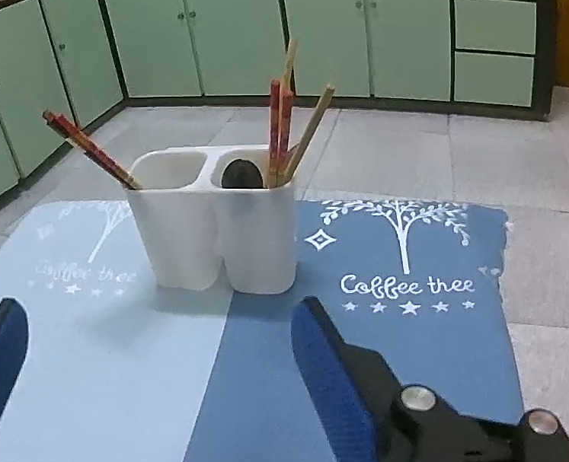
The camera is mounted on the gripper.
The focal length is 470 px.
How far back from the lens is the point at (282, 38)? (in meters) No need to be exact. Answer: Estimated at 1.95m.
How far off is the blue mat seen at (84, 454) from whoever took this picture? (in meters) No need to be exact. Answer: Its depth is about 0.31m.
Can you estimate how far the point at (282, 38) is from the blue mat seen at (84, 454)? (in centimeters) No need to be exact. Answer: It's about 194cm.
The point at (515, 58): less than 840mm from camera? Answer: No
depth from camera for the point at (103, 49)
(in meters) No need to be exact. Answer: About 2.12m from the camera.
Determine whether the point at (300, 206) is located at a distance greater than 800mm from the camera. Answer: No
